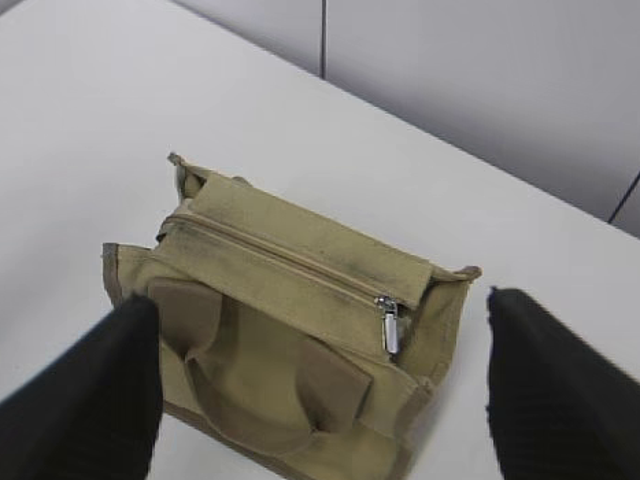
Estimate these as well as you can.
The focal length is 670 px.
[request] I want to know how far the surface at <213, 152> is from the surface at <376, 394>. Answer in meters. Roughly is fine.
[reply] 0.39 m.
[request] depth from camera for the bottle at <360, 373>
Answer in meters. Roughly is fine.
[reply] Bottle not visible.
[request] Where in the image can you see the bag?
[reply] <251, 262>
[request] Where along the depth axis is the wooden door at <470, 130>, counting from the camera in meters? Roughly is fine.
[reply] Not in view.
